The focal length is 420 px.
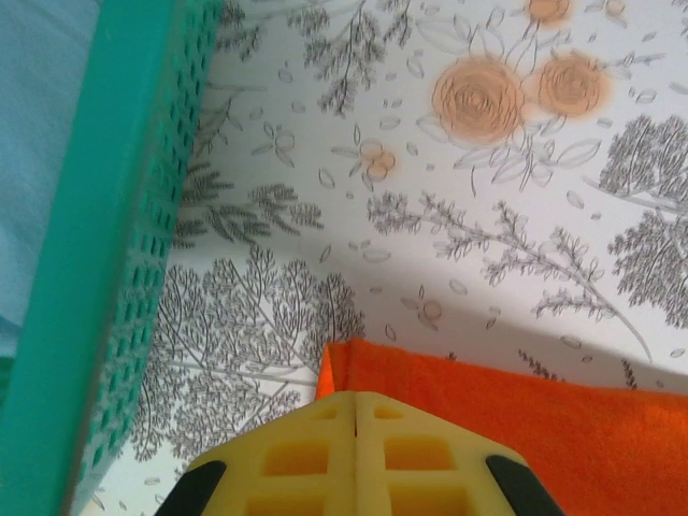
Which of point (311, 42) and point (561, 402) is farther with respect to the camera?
point (311, 42)

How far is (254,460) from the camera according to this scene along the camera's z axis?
64 mm

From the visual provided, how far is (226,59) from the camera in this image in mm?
183

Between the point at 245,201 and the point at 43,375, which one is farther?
the point at 245,201

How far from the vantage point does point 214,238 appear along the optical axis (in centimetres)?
17.5

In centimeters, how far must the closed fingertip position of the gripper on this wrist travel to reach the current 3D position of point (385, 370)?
7.2

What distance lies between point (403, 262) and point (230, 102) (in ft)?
0.334

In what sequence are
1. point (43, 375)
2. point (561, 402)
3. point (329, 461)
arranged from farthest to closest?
point (561, 402)
point (43, 375)
point (329, 461)

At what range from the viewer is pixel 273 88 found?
0.182 metres

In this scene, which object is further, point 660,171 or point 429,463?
point 660,171

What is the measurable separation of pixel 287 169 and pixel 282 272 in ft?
0.144

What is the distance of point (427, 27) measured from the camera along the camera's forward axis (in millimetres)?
185

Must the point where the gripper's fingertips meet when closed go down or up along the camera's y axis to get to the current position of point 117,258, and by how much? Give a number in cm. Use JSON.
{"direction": "up", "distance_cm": 3.4}

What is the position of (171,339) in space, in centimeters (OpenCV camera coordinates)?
(-7.2, 3.3, 17.1)

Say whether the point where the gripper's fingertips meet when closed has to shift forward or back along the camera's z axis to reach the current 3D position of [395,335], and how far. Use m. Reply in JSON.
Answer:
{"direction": "forward", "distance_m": 0.078}

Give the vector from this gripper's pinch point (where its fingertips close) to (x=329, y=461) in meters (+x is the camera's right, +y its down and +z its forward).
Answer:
(-0.005, -0.003, -0.029)

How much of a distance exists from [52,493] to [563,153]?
20.7 cm

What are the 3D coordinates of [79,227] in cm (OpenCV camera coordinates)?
(-6.3, -0.7, 9.8)

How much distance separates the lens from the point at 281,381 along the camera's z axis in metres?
0.170

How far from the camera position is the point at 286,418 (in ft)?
0.257

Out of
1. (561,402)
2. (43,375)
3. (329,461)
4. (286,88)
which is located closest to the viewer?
(329,461)

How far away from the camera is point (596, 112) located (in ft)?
0.595

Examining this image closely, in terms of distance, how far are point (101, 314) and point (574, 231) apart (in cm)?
17.4

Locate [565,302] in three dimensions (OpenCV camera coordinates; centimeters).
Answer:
(9.1, 1.8, 17.3)

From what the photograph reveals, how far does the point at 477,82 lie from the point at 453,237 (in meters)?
0.070

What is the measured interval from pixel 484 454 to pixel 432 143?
0.464ft

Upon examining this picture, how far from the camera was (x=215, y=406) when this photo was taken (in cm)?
16.8
